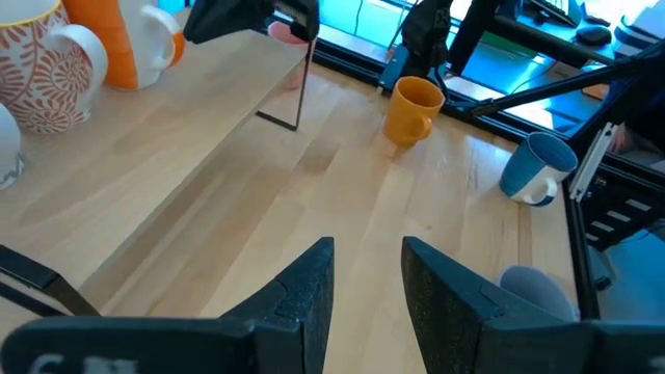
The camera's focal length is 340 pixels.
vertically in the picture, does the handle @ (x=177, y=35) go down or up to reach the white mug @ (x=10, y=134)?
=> Down
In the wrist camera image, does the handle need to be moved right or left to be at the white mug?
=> Left
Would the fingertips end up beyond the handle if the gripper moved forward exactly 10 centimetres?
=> No
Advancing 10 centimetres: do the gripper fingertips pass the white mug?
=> No
